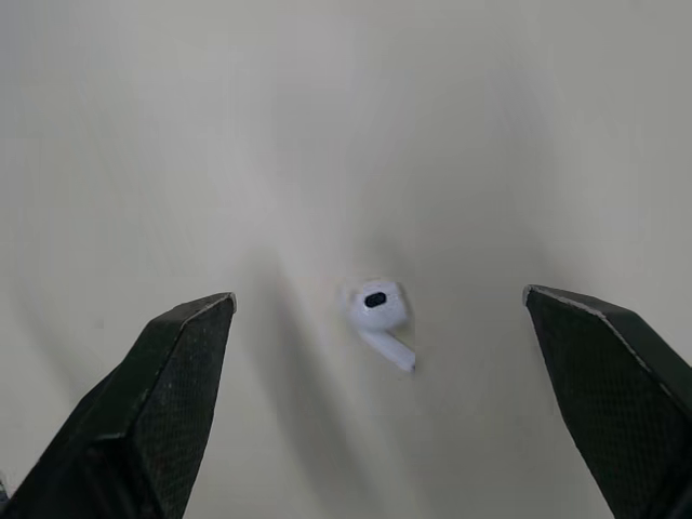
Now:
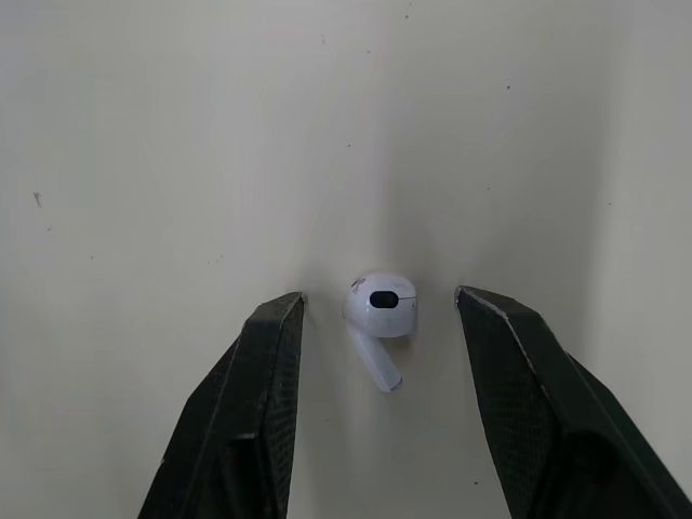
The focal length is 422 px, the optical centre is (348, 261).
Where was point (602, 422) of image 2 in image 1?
on the gripper
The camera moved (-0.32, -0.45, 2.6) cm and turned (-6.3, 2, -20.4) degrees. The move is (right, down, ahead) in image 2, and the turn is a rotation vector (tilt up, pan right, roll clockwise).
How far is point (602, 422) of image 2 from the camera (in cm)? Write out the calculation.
Match in image 1: it moves with the camera, so can't triangulate
Estimated depth ~ 6.1 cm
